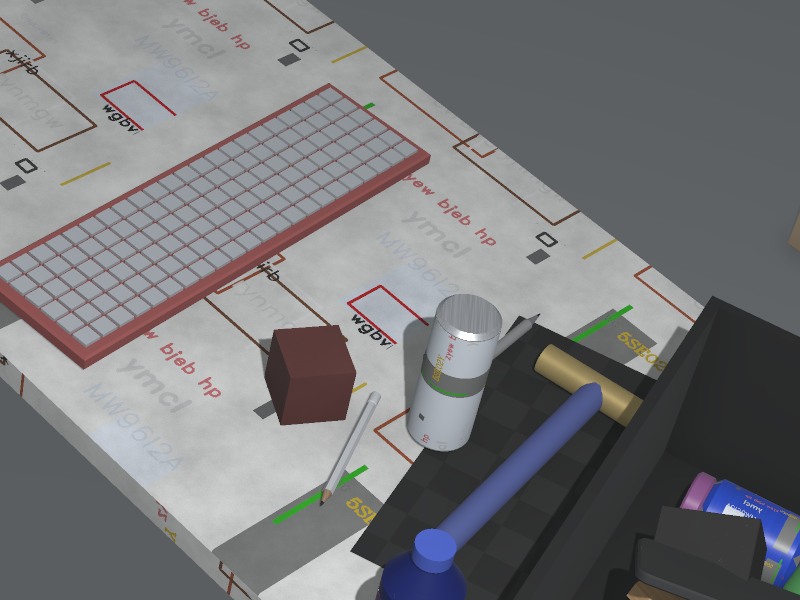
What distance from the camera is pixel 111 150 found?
2.107 metres

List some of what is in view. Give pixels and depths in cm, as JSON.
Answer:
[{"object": "keyboard", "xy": [203, 223], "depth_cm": 203.2}, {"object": "block", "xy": [309, 375], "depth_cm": 186.6}]

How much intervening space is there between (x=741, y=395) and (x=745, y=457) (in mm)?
63

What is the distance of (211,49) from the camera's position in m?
2.241

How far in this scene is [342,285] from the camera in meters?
2.032

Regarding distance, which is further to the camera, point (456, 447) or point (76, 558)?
point (76, 558)

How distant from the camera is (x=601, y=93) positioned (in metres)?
3.716

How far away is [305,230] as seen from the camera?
2059 millimetres

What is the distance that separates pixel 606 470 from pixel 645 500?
0.229 metres

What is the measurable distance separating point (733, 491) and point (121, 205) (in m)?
0.584

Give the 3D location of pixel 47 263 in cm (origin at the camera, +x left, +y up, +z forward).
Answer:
(29.4, 3.0, 196.0)

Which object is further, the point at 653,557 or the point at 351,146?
the point at 351,146

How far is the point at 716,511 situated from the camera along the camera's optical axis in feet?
6.008

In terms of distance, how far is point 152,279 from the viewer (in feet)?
6.460

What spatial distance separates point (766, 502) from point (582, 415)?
178 mm

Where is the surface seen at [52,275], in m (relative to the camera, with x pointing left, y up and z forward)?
(0.289, 0.020, 1.950)

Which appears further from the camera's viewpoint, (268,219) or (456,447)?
(268,219)

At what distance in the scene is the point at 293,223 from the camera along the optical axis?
2055 mm
